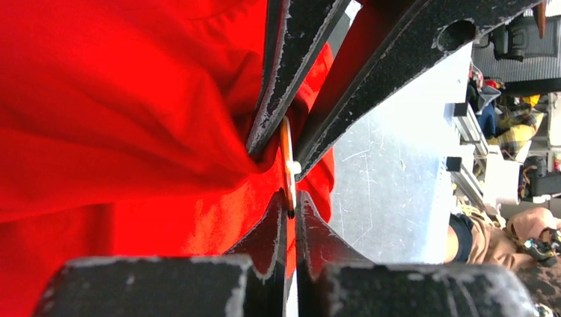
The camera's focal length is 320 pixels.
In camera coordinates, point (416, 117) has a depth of 47 centimetres.
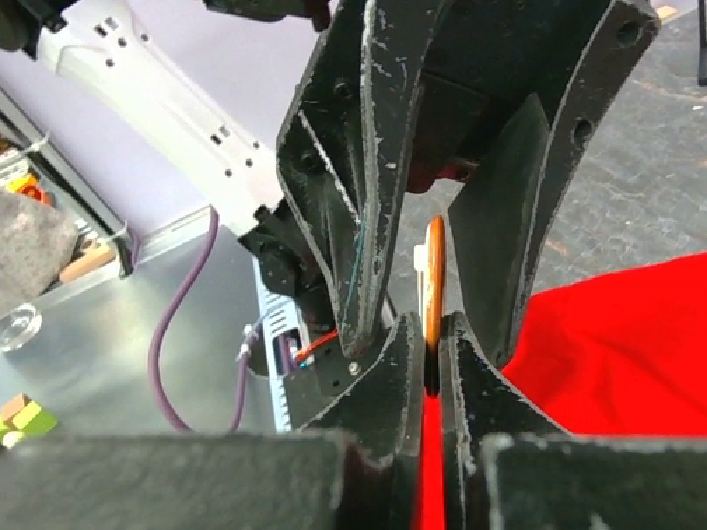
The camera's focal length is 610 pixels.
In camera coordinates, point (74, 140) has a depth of 76 centimetres.
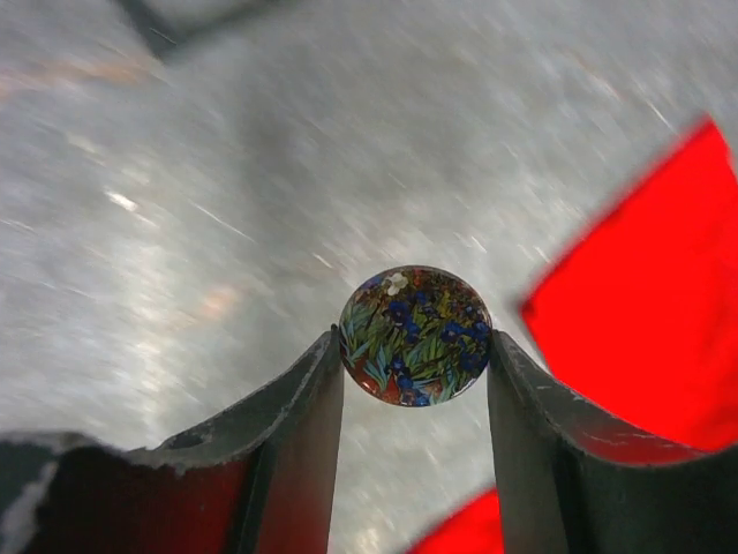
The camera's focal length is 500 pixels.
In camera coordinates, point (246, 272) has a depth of 23 centimetres.
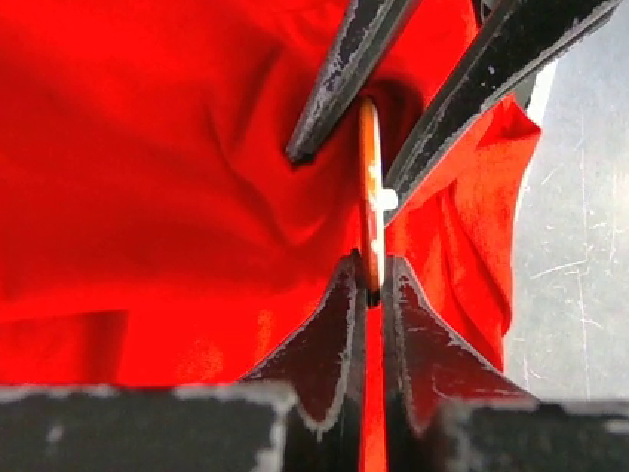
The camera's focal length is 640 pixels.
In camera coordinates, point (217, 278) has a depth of 17 centimetres.
